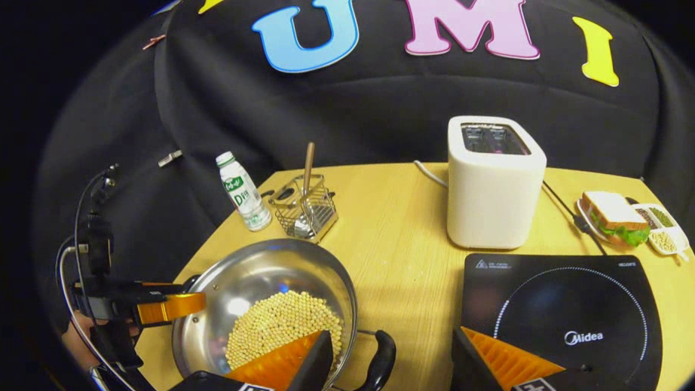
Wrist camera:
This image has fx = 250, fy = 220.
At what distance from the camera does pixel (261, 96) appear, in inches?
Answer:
26.3
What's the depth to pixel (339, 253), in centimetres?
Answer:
39.8
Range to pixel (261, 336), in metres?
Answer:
0.254
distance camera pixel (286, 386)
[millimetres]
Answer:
70
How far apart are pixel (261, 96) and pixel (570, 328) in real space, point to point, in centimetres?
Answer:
88.6
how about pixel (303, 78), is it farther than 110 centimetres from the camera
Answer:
Nope
